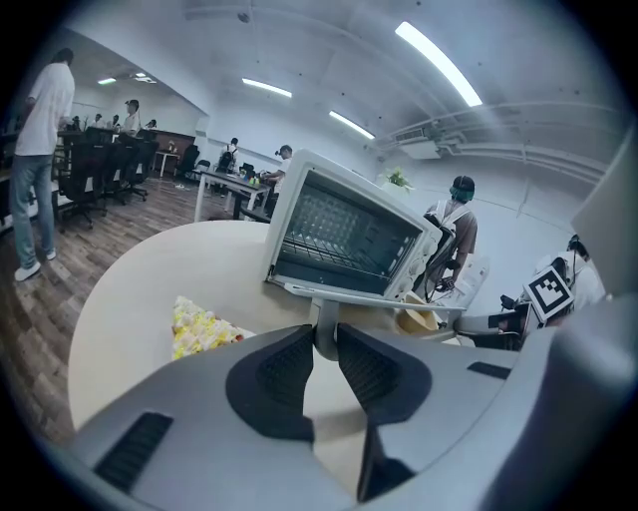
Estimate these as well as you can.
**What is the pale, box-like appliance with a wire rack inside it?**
A toaster oven

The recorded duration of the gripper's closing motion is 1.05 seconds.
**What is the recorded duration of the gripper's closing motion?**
1.05 seconds

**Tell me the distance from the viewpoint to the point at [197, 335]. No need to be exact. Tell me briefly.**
Along the camera's viewing axis, the point at [197, 335] is 10 centimeters out.

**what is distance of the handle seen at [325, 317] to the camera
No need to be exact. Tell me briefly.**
In camera coordinates, the handle seen at [325, 317] has a depth of 10 centimeters.

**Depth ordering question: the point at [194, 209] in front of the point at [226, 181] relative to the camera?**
No.

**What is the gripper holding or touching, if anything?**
The handle of an appliance door

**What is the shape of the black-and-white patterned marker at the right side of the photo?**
The black-and-white marker is square.

